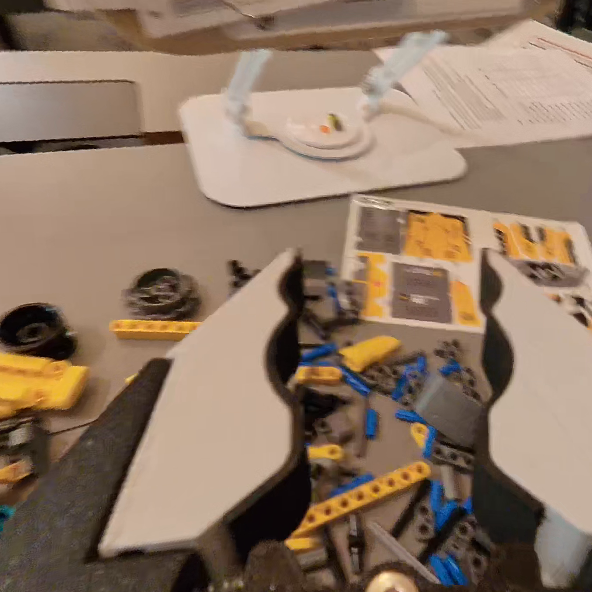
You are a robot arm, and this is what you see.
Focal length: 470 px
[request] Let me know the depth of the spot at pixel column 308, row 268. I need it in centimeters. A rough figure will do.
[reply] Approx. 30cm
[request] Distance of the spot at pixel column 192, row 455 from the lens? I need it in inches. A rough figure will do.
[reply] Approx. 3in
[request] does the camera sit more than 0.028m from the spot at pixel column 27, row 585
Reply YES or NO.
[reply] YES
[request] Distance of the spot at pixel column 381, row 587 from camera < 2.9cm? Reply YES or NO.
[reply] NO
